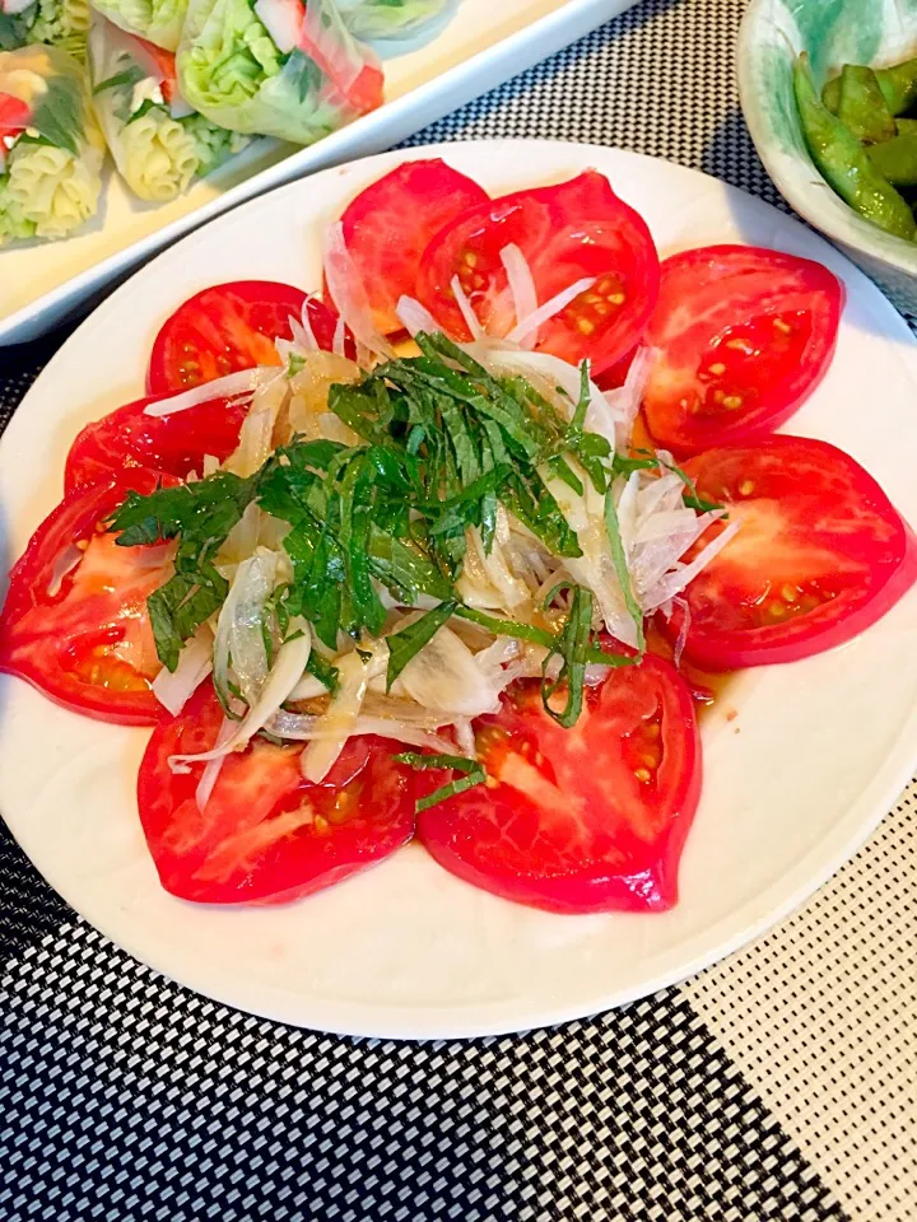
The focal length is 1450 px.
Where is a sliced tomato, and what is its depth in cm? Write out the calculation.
Pixel: (578, 797)
Edge pixels: (459, 876), (696, 721)
Size in pixels = sqrt((696 - 459)^2 + (876 - 721)^2) = 283 px
Actual size ≈ 6.7 cm
Distance from the camera = focal length * actual size / size in pixels = 1450 * 6.7 / 283 = 34.3 cm
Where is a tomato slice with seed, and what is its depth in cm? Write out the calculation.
Pixel: (268, 812)
Edge pixels: (140, 810), (413, 817)
Size in pixels = sqrt((413 - 140)^2 + (817 - 810)^2) = 273 px
Actual size ≈ 6.6 cm
Distance from the camera = focal length * actual size / size in pixels = 1450 * 6.6 / 273 = 35.1 cm
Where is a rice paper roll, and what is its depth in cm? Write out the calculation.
Pixel: (150, 117)
Edge pixels: (93, 21), (191, 180)
Size in pixels = sqrt((191 - 93)^2 + (180 - 21)^2) = 187 px
Actual size ≈ 5.9 cm
Distance from the camera = focal length * actual size / size in pixels = 1450 * 5.9 / 187 = 45.7 cm
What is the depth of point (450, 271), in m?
0.41
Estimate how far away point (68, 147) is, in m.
0.46
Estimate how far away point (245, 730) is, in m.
0.35
